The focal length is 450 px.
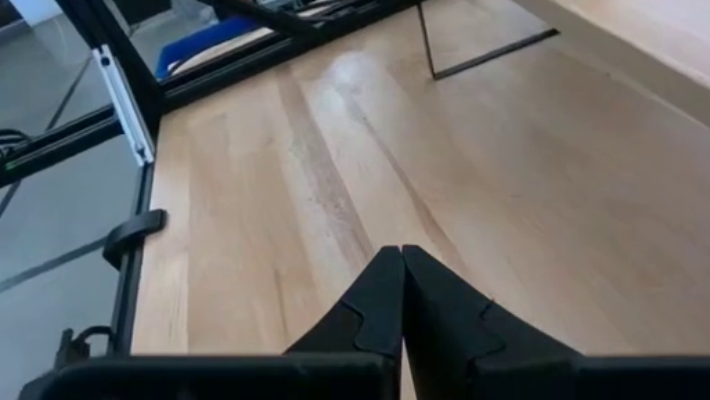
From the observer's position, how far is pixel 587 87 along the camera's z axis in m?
0.366

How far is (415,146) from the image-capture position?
15.04 inches

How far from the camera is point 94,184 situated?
237.6 centimetres

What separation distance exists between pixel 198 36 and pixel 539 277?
98.88 inches

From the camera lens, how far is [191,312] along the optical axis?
32.5cm

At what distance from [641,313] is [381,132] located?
25.1 cm

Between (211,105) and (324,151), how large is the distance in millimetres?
230

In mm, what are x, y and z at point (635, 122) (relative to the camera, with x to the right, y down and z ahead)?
(203, -56, 322)

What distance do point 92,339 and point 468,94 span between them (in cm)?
36.4

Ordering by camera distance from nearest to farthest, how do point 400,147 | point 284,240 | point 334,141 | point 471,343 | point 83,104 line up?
point 471,343
point 284,240
point 400,147
point 334,141
point 83,104

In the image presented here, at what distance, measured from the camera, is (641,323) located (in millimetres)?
225

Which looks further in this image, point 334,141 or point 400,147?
point 334,141

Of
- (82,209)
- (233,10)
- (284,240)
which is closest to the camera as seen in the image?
(284,240)

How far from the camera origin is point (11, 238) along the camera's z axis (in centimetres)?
223.5

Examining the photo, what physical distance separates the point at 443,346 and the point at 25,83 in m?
4.967

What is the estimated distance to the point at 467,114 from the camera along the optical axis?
0.392 m

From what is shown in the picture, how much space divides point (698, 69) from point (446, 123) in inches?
10.62

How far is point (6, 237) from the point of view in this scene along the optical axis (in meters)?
2.266

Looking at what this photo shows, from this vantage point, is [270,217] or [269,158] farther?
[269,158]

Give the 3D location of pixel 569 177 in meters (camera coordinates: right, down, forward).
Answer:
(0.146, -0.015, 0.305)

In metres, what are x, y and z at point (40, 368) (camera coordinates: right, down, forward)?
(-1.068, 0.573, 1.532)

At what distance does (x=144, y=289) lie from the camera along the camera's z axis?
358mm

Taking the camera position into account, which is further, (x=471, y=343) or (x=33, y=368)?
(x=33, y=368)
